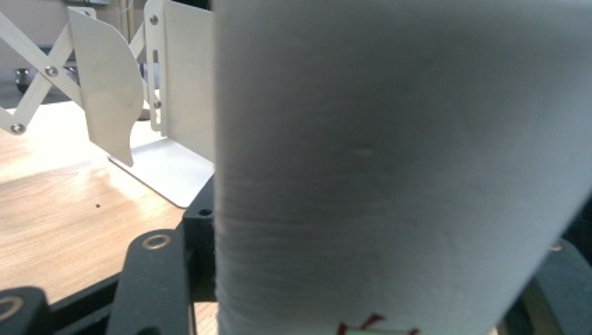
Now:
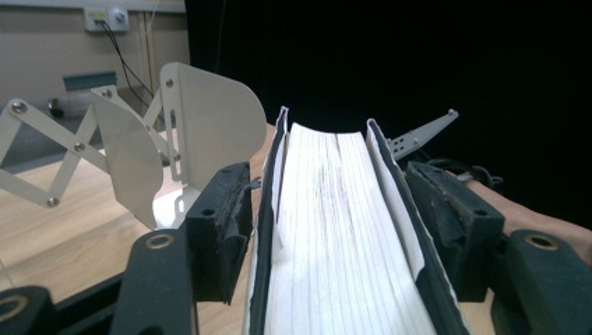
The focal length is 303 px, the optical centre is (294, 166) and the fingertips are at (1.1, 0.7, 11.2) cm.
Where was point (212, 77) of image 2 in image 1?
[202, 15]
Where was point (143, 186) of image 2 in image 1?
[121, 129]
